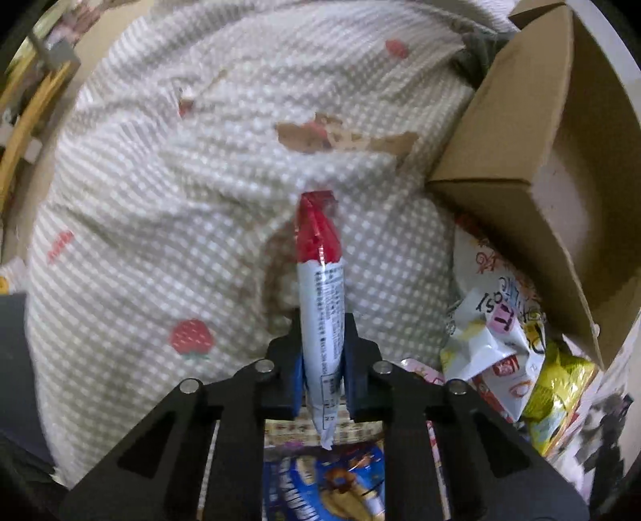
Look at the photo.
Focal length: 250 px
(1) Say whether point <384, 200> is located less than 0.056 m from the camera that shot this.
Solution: No
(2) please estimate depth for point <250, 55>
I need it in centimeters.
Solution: About 12.0 cm
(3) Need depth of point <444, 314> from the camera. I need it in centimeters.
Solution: About 14.1 cm
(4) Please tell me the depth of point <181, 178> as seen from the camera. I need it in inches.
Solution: About 4.5 in
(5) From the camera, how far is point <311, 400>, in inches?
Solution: About 3.5 in
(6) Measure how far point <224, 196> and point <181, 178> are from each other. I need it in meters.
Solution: About 0.030 m
